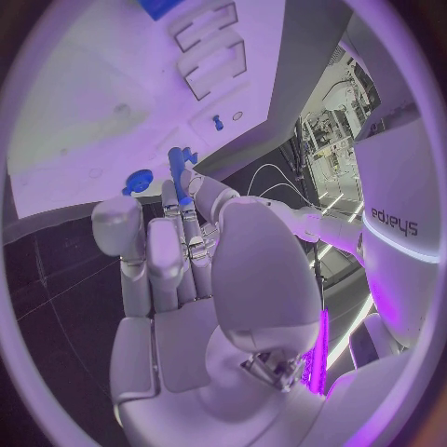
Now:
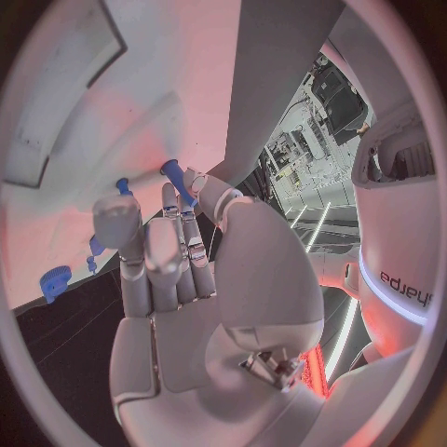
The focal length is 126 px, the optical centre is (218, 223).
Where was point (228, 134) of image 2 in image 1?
[270, 103]
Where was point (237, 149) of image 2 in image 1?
[275, 114]
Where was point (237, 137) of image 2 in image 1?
[275, 106]
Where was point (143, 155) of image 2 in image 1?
[227, 107]
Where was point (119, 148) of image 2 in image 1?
[221, 100]
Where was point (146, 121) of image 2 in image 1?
[234, 91]
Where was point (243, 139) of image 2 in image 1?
[280, 108]
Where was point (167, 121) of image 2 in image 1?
[242, 93]
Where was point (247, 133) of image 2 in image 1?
[282, 104]
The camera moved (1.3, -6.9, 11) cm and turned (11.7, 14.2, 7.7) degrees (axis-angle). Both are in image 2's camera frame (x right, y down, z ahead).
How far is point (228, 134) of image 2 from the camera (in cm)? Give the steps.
Same point in image 1: (270, 103)
Lens distortion: too large to triangulate
Depth ≈ 15.9 cm
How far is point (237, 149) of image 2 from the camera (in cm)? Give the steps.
Same point in image 1: (275, 114)
Lens distortion: too large to triangulate
Depth ≈ 22.7 cm
